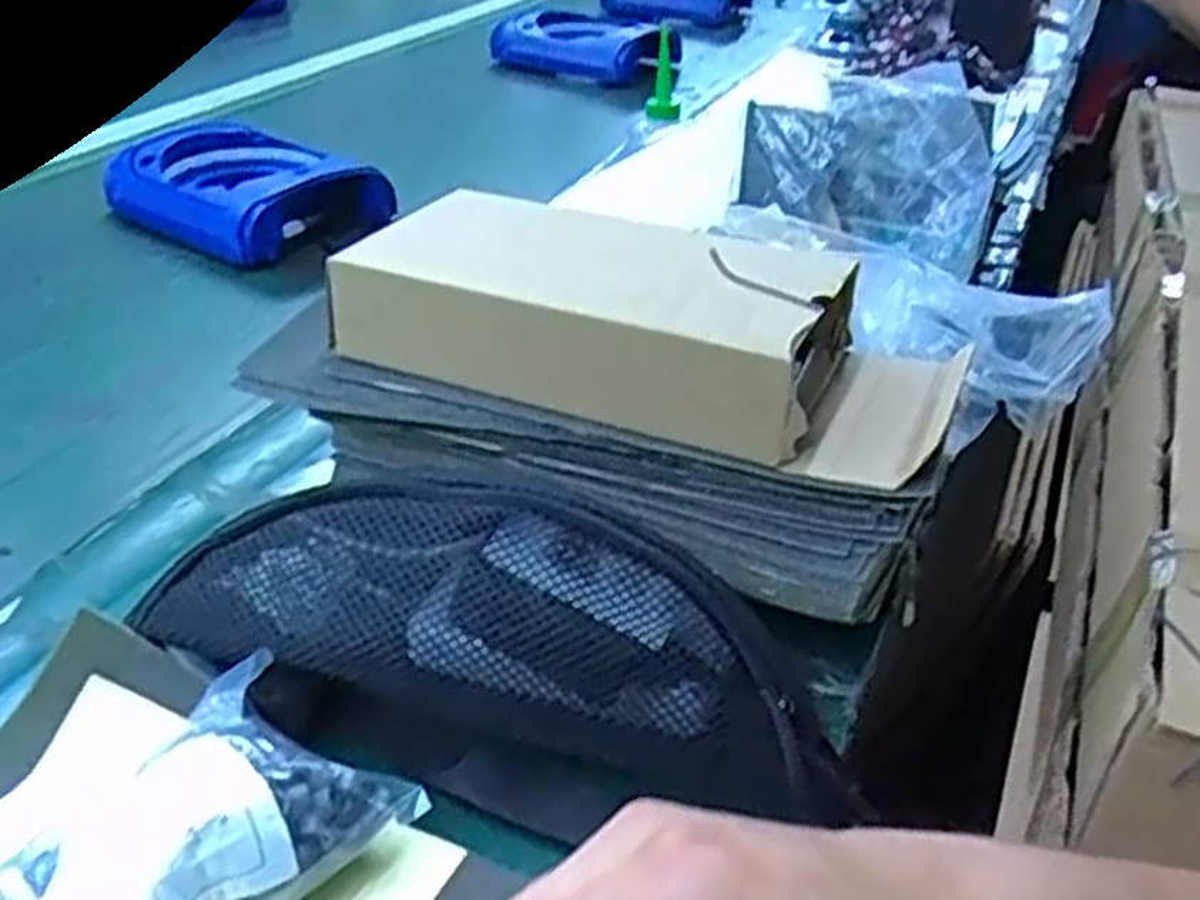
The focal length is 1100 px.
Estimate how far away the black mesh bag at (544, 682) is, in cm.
44.7
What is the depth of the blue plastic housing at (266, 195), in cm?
95.6
